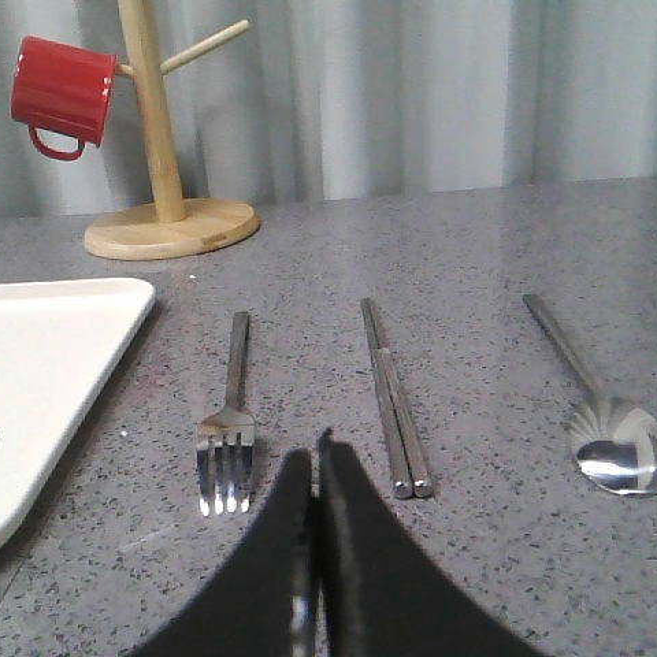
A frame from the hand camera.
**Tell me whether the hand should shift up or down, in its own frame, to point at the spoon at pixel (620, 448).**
down

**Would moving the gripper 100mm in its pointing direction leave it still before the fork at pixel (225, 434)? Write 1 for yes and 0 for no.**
1

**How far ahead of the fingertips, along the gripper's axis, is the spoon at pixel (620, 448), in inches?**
5.1in

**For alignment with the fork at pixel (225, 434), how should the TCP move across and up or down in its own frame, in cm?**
3.8cm left and 7.2cm down

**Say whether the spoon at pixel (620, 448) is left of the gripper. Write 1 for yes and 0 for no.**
0

